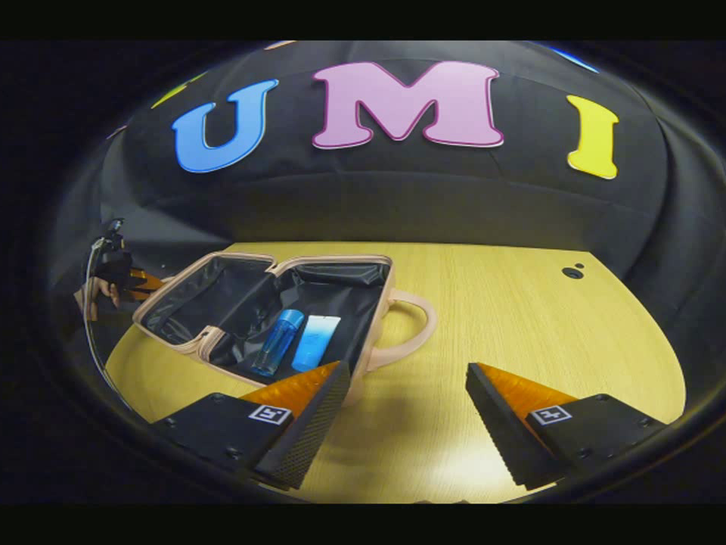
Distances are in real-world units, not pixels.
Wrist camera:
The estimated distance from the point at column 498, row 209 to the point at column 591, row 311 is 321mm.
The photo places the point at column 498, row 209 at a depth of 451mm.
From where the picture was taken, the point at column 591, row 311 is about 291mm away.
Taking depth into account, the point at column 209, row 356 and the point at column 539, row 426 are 381mm apart.
